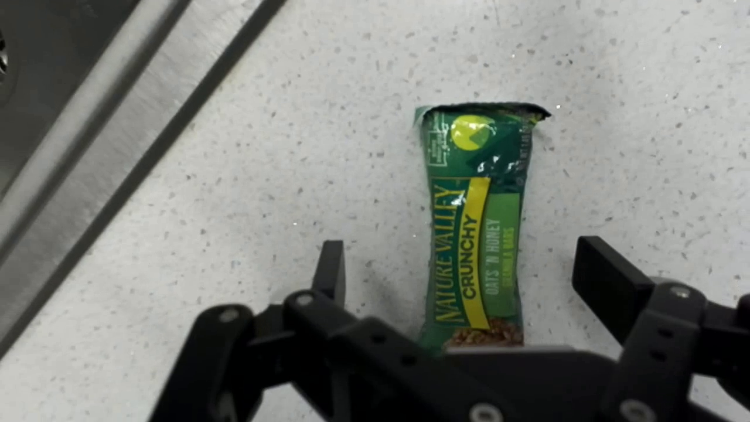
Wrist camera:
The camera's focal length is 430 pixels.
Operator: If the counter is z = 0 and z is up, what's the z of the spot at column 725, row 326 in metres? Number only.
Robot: 0.088
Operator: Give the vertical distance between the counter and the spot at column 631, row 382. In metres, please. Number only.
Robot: 0.123
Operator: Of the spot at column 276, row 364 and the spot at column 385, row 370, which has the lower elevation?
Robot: spot at column 276, row 364
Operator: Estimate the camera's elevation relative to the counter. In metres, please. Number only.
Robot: 0.192
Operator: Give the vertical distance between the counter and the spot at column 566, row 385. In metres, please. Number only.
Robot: 0.116
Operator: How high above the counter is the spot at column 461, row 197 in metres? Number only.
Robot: 0.026
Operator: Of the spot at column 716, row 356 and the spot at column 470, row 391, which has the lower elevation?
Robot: spot at column 716, row 356
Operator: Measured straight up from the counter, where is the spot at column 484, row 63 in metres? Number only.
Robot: 0.000
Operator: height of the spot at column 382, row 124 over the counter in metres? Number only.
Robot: 0.000
